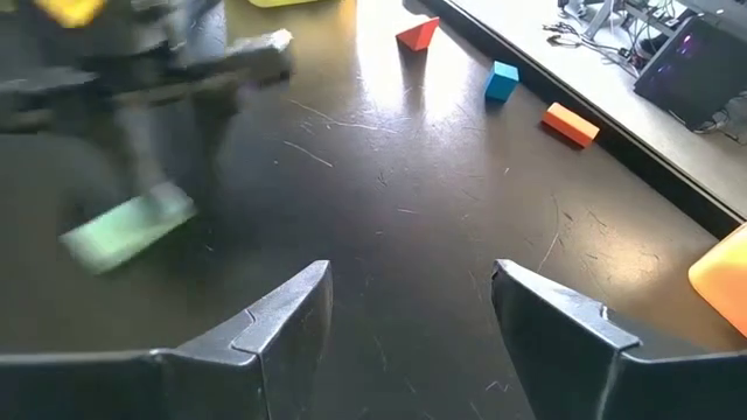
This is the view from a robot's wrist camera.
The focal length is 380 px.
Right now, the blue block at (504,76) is 40 cm from the gripper tips.
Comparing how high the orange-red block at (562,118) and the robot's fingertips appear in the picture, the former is higher.
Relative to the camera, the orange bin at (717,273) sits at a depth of 32 cm.
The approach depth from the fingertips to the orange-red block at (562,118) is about 36 cm.
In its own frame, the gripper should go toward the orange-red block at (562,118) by 20 cm right and 0 cm up.
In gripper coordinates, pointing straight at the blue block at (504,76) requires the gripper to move up.
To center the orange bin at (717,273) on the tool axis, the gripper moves 27 cm right and 11 cm down.
